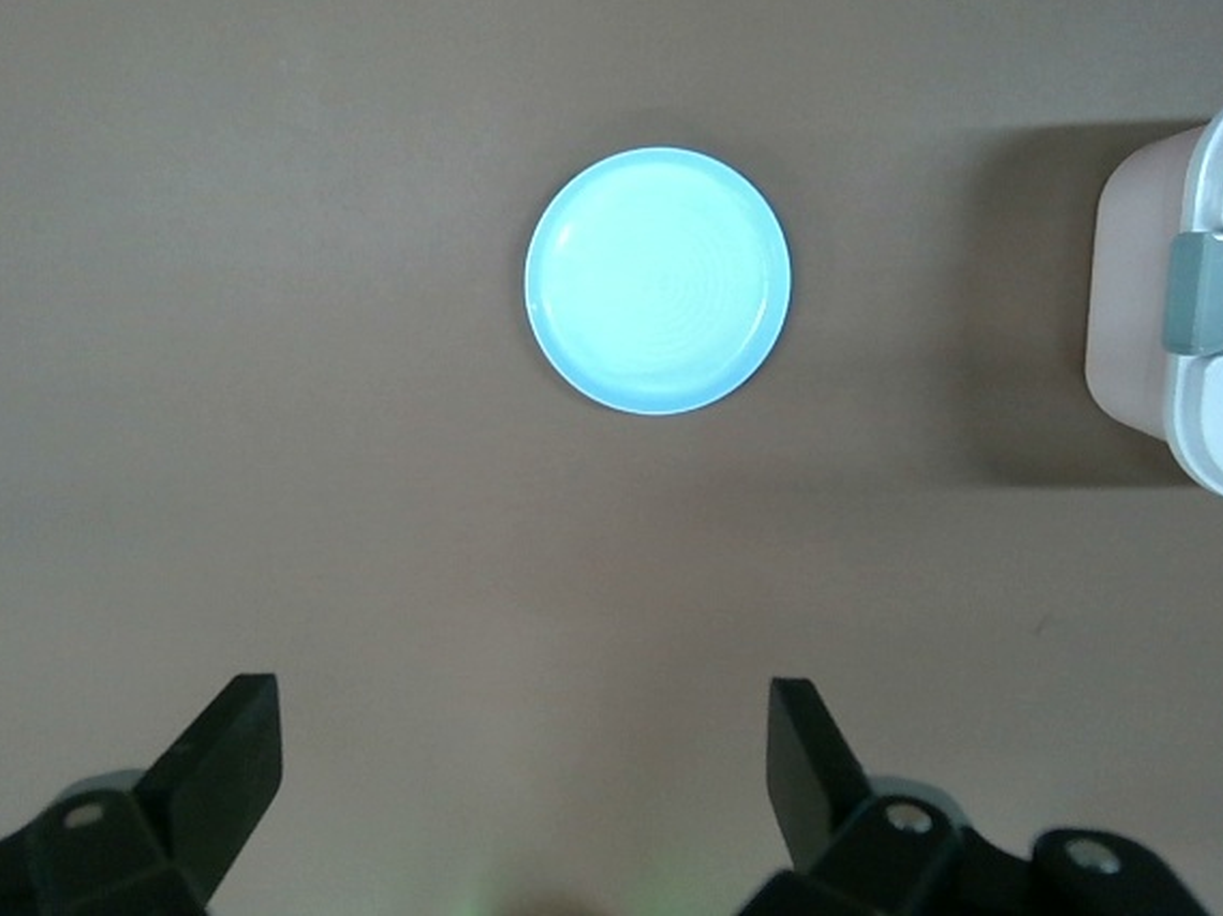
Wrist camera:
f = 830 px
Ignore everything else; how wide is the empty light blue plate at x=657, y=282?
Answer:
18.5 cm
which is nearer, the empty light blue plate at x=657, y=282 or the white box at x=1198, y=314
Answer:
the white box
